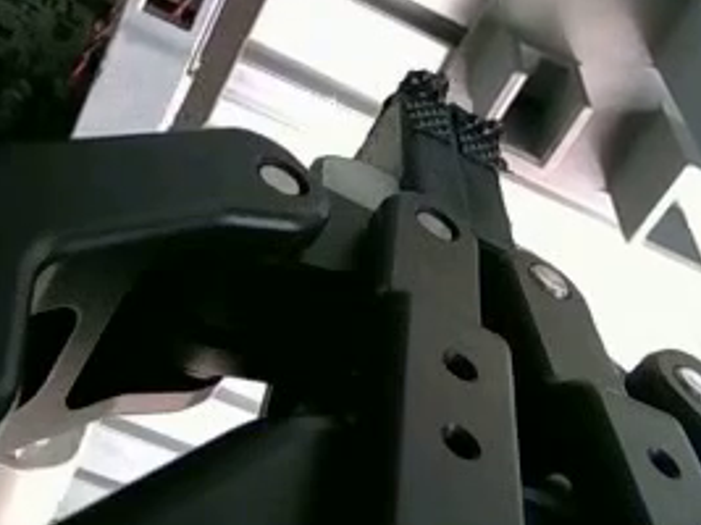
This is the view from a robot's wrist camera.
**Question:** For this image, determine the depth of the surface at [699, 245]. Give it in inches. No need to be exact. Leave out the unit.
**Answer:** 16

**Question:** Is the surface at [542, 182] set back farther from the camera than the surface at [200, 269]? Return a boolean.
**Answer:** True

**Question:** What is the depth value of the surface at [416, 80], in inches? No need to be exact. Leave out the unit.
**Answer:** 7

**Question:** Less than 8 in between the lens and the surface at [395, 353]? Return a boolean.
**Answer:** True

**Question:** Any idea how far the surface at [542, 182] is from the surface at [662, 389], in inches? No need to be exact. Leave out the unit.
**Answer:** 12

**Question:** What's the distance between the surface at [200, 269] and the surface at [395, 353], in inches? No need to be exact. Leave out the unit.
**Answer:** 1

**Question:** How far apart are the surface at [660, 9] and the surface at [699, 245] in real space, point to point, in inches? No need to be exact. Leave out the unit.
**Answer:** 4

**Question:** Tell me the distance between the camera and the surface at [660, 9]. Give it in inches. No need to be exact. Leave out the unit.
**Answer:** 14

